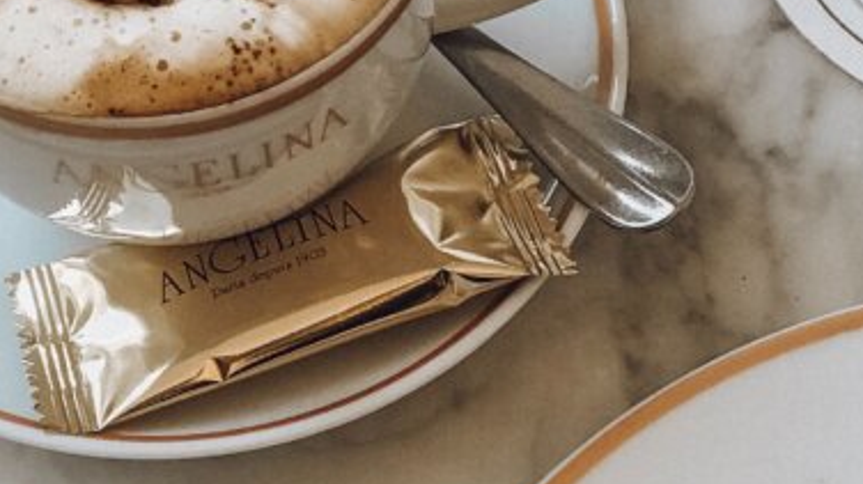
What's the range from the camera to the spot at pixel (783, 177)?
A) 6.2 in
B) 23.1 in
C) 12.0 in
D) 3.2 in
B
What's the range from the camera to the spot at pixel (267, 12)?
A) 20.2 in
B) 9.6 in
A
What's the range from the camera to the gold foil wrapped chocolate at pixel (283, 280)?
A) 41.5 in
B) 21.7 in
C) 79.5 in
B
What's the range from the camera to the spot at pixel (416, 262)?
A) 37.7 in
B) 21.7 in
B
What's the range from the camera to the spot at pixel (444, 99)?
A) 23.0 in
B) 11.1 in
A
Calculate the distance from the spot at pixel (444, 99) to the gold foil wrapped chocolate at pixel (283, 280).
A) 2.0 in
B) 1.3 in
A
